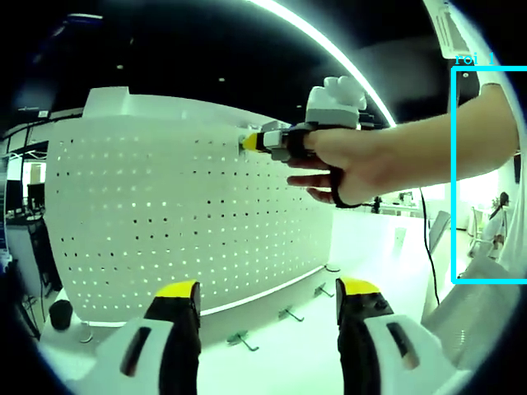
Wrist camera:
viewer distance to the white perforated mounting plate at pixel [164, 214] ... 0.242 metres
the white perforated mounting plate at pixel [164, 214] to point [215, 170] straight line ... 0.113 metres
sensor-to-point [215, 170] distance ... 0.290 metres
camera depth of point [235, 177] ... 0.316 metres
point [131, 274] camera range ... 0.204 metres
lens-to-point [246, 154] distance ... 0.326 metres
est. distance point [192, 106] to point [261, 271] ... 2.929 metres
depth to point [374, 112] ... 3.132 metres
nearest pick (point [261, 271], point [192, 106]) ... Point [261, 271]
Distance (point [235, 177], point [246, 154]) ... 0.050 metres
